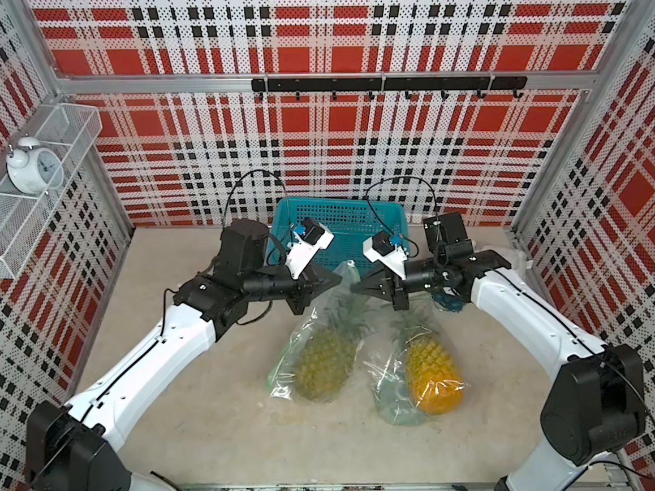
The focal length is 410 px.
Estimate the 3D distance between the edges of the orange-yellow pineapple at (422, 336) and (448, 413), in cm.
16.2
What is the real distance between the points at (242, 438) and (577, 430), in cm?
61.4
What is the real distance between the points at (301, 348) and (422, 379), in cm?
25.3
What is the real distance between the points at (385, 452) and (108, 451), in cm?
59.1
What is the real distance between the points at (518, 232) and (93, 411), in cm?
121.7
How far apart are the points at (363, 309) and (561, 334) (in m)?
0.388
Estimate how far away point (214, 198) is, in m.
1.211
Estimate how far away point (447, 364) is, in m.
0.848
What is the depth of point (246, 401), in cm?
90.5
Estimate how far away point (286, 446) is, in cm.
84.6
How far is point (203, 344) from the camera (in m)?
0.532
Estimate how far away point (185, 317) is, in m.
0.527
